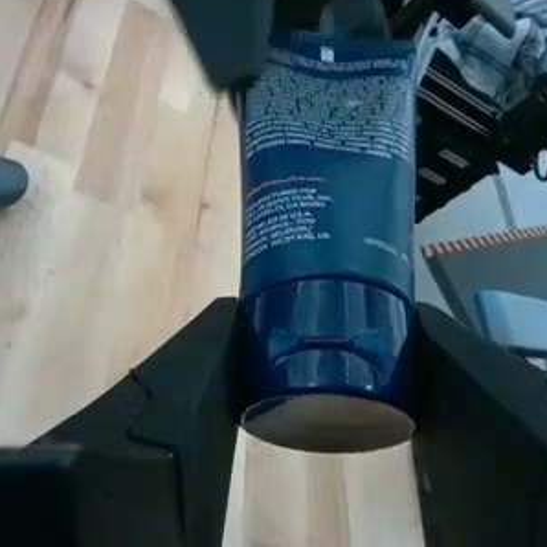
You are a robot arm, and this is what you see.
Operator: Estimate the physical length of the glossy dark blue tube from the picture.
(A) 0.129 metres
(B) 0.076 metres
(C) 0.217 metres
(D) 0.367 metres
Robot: B
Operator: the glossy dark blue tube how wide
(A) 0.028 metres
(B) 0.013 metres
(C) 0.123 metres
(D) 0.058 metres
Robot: A
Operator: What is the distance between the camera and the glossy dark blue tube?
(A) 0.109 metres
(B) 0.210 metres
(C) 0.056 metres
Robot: A
